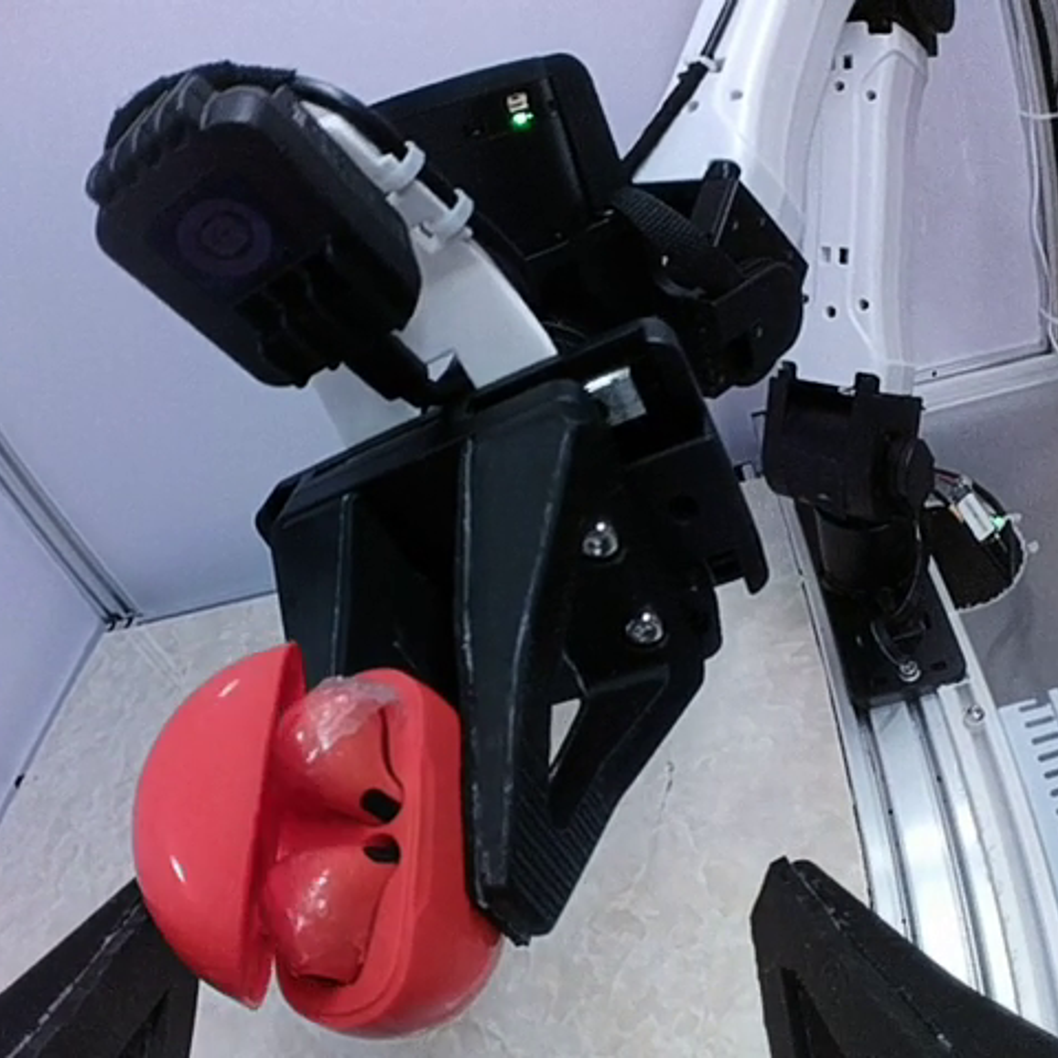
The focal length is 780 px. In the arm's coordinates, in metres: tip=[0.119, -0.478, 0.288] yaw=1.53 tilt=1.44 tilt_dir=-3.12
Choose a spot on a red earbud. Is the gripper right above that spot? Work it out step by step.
Red earbud: pixel (320, 902)
Going straight down, the gripper lands at: (472, 915)
Error right in the image ≈ -0.010 m
Error up in the image ≈ -0.006 m
Image right, in the arm's axes = (cos(yaw), sin(yaw)) = (cos(1.53), sin(1.53)) = (0.041, 0.999)
Image up, in the arm's axes = (-sin(yaw), cos(yaw)) = (-0.999, 0.041)
Move = error right · image right + error up · image up = -0.010 · (0.041, 0.999) + (-0.006) · (-0.999, 0.041) = (0.006, -0.010) m
Goal = tip + move = (0.119, -0.478) + (0.006, -0.010) = (0.125, -0.488) m
Length of the move = √(0.006² + (-0.010)²) = 0.012 m
Lined up (within 0.02 m)? 0.012 < 0.02, so yes
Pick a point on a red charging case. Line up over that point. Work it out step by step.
Red charging case: pixel (219, 821)
Going straight down, the gripper lands at: (472, 915)
Error right in the image ≈ -0.019 m
Error up in the image ≈ 0.001 m
Image right, in the arm's axes = (cos(yaw), sin(yaw)) = (cos(1.53), sin(1.53)) = (0.041, 0.999)
Image up, in the arm's axes = (-sin(yaw), cos(yaw)) = (-0.999, 0.041)
Move = error right · image right + error up · image up = -0.019 · (0.041, 0.999) + 0.001 · (-0.999, 0.041) = (-0.002, -0.019) m
Goal = tip + move = (0.119, -0.478) + (-0.002, -0.019) = (0.117, -0.497) m
Length of the move = √((-0.002)² + (-0.019)²) = 0.019 m
Lined up before the move (within 0.02 m)? 0.019 < 0.02, so yes
